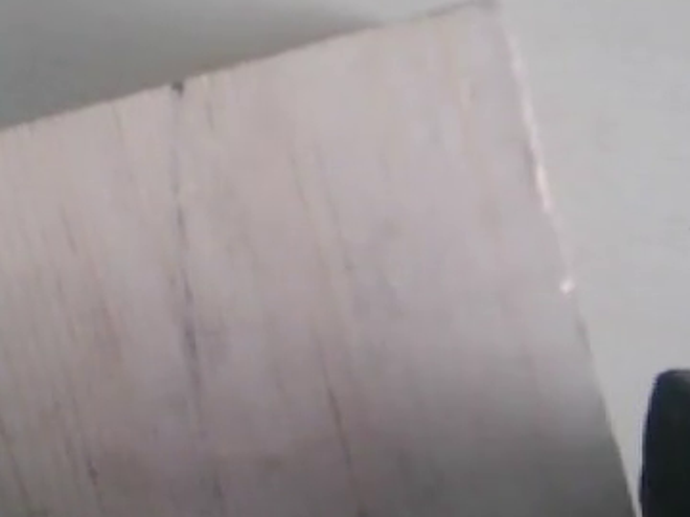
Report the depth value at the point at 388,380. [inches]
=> 3.9 inches
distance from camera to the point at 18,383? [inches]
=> 3.8 inches
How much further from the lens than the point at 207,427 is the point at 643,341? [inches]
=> 3.7 inches
